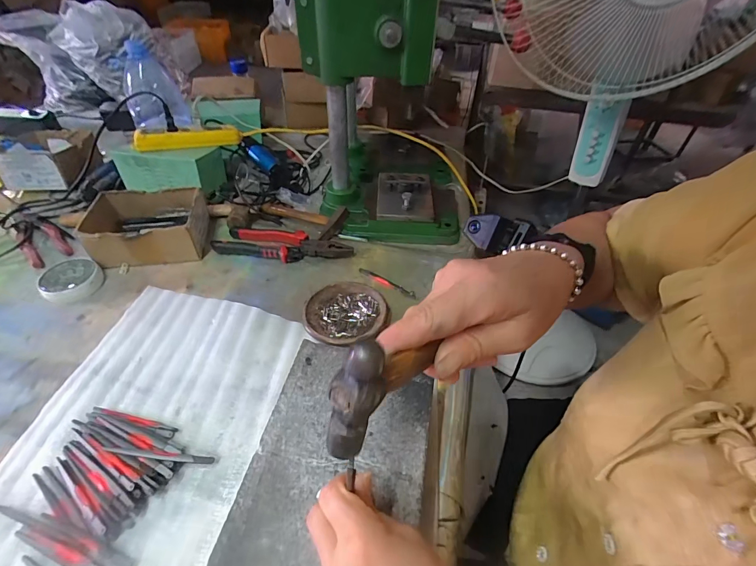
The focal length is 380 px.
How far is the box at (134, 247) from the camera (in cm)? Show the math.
Edge pixels: (76, 232), (209, 223)
True size parallel to the image plane ≈ 21.9 cm
Apparent size = √((209 - 76)² + (232 - 223)²) = 133 px
Distance from the camera = focal length · true size / apparent size = 380 · 21.9 / 133 = 62.6 cm
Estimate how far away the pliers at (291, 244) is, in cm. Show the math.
Edge pixels: (211, 242), (354, 251)
True size parallel to the image plane ≈ 23.4 cm
Apparent size = √((354 - 211)² + (251 - 242)²) = 143 px
Distance from the camera = focal length · true size / apparent size = 380 · 23.4 / 143 = 62.2 cm
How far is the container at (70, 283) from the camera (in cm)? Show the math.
Edge pixels: (39, 293), (102, 268)
True size parallel to the image plane ≈ 10.1 cm
Apparent size = √((102 - 39)² + (293 - 268)²) = 68 px
Distance from the camera = focal length · true size / apparent size = 380 · 10.1 / 68 = 56.4 cm
